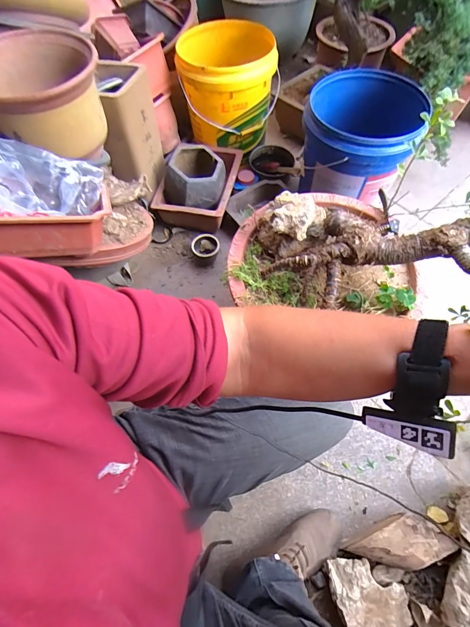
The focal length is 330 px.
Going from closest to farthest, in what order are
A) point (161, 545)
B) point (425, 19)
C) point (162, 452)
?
point (161, 545), point (162, 452), point (425, 19)

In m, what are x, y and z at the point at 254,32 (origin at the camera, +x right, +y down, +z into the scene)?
(0.060, -0.846, 0.982)

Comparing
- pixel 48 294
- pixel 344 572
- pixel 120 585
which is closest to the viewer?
pixel 48 294

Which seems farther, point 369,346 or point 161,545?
point 161,545

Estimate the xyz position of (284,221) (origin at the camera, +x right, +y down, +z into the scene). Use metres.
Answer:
(0.102, -0.190, 0.673)

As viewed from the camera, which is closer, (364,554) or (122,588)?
(122,588)

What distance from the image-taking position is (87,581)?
21.4cm

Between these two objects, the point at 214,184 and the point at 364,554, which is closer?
the point at 364,554

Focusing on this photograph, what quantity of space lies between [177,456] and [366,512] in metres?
0.51

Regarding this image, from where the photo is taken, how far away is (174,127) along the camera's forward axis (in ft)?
3.67

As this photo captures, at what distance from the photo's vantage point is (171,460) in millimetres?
482

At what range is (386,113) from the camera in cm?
98.8

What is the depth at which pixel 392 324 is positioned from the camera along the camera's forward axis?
27.0cm

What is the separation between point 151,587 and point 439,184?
137.0 cm

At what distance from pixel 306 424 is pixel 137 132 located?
86.8cm

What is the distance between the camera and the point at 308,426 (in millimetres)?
502

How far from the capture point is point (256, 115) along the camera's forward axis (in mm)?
1026

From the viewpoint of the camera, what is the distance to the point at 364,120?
3.310ft

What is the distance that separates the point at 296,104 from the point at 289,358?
1.22 m

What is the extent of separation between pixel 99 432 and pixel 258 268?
544mm

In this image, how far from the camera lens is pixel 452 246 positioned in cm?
54.5

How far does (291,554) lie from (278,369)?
548 millimetres

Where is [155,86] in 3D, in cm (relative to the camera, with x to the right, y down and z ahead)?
(-24.5, -70.1, 100.7)
